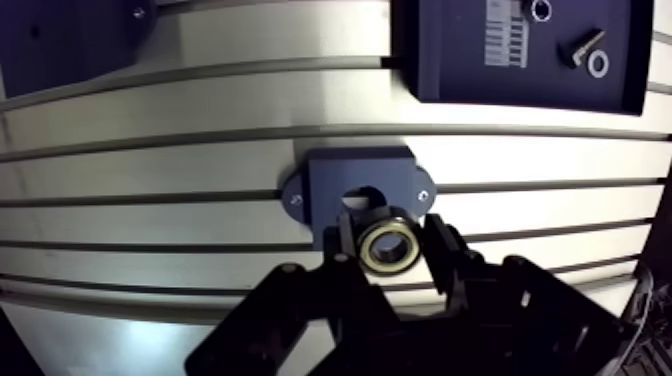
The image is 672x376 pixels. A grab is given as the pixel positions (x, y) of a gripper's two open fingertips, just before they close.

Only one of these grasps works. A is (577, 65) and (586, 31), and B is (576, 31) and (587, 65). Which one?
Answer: B

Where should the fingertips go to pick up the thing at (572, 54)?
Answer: [[565, 18], [593, 78]]

